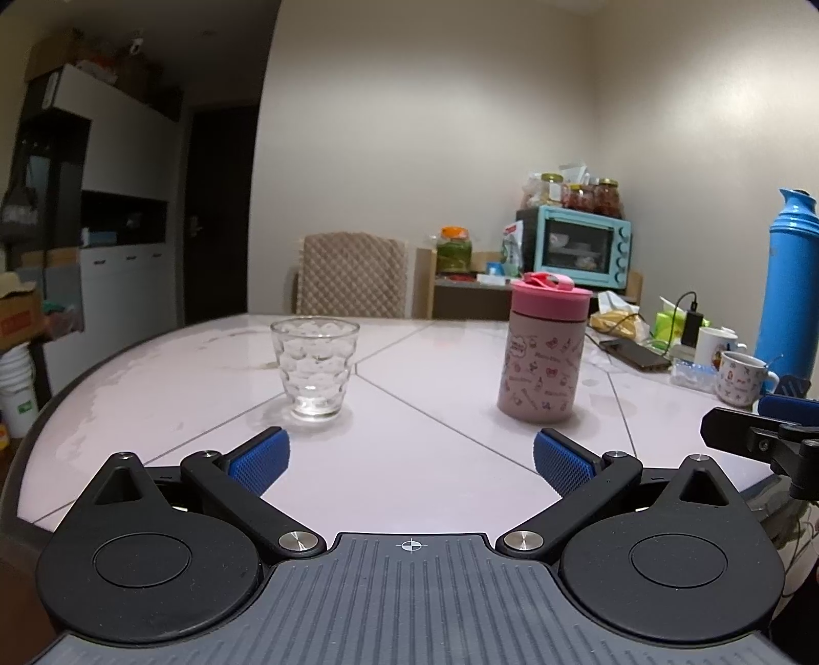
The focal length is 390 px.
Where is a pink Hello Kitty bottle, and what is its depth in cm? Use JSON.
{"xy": [550, 310], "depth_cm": 35.0}
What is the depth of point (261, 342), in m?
0.60
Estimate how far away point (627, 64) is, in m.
1.20
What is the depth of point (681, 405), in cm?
42.3
